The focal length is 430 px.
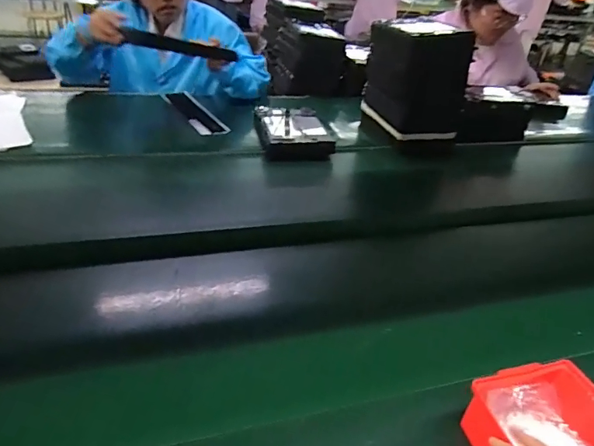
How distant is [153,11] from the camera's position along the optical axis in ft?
3.458

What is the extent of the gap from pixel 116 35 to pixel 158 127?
37.2cm

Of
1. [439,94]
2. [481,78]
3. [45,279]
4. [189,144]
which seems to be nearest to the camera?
[45,279]

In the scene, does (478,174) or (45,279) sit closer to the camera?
(45,279)

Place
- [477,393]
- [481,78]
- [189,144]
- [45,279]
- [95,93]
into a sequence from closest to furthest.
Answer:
1. [477,393]
2. [45,279]
3. [95,93]
4. [189,144]
5. [481,78]

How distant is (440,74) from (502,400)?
2.267 ft

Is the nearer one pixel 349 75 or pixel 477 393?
pixel 477 393

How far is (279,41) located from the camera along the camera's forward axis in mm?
1373

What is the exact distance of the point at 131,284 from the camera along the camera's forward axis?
607 mm

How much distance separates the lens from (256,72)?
1.149m

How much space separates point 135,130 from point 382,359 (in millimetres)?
958

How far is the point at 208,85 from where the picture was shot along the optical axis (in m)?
1.216

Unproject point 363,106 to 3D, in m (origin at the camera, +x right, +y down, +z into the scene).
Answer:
(0.172, -0.297, 1.107)

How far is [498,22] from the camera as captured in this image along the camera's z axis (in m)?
1.205

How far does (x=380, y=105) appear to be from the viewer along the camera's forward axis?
40.85 inches

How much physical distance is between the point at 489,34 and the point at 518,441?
120.8cm

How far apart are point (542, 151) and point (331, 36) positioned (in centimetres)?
75.8

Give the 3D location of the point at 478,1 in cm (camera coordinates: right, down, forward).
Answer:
(50.9, -62.0, 119.4)

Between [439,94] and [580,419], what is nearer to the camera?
[580,419]

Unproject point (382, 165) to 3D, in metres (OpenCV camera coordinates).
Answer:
(0.206, -0.139, 1.034)

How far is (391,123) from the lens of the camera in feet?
3.260

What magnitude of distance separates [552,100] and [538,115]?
0.060 metres

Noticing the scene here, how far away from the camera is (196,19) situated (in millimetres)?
1143
